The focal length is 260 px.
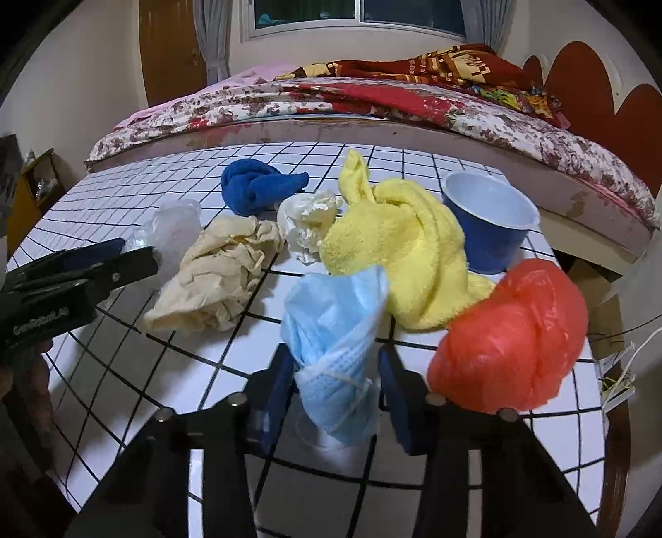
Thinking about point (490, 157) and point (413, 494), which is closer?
point (413, 494)

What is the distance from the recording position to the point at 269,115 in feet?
1.31

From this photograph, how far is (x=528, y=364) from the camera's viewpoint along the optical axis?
0.273 ft

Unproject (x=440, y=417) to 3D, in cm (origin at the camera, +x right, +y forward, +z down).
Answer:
(3.4, 6.8, 4.2)

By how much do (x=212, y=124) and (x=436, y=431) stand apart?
0.59 metres

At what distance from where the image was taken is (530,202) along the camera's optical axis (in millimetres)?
148

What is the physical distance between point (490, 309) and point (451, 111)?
419 mm

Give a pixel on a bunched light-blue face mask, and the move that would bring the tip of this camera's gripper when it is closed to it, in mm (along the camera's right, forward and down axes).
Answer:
[335,315], offset (0, -27, -24)

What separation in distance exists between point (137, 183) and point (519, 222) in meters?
0.55

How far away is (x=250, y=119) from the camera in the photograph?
15.94 inches

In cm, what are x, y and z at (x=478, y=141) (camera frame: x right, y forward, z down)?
(25.7, 34.4, -25.5)

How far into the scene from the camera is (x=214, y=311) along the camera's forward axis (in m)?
0.12

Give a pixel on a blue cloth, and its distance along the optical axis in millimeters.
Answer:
[257, 188], 193 millimeters

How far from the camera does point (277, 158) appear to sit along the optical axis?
325 mm

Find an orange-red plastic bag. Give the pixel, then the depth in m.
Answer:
(513, 335), 0.087 m

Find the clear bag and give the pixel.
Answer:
(174, 228)

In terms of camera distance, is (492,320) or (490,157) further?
(490,157)

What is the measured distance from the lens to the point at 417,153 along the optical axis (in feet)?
1.09

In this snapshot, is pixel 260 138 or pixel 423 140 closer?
pixel 423 140

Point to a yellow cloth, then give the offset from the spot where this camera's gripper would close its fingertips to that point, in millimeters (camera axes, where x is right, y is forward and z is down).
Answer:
[397,244], offset (32, -2, -57)

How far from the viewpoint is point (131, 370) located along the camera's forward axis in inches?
4.84

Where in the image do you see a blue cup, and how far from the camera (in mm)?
[488,224], 134 mm

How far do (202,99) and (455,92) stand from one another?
87.2cm
